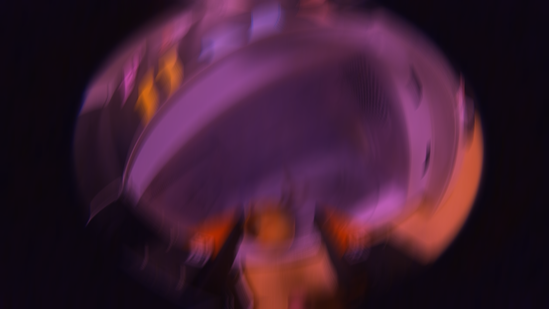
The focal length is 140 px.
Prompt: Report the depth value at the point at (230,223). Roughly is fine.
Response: 0.11 meters, roughly.

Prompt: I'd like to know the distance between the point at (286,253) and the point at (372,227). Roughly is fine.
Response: About 0.10 meters apart.

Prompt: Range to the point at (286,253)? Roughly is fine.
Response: 0.12 meters.

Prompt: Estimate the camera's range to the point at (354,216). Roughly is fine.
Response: 0.12 meters, roughly.

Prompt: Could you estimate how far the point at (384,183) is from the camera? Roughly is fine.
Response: The point at (384,183) sits about 0.13 meters away.

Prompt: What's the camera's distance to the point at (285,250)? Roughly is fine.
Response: The camera is 0.12 meters from the point at (285,250).

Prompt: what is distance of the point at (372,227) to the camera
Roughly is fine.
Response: 0.11 meters.

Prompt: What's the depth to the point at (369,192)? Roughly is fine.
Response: It's about 0.13 meters away.

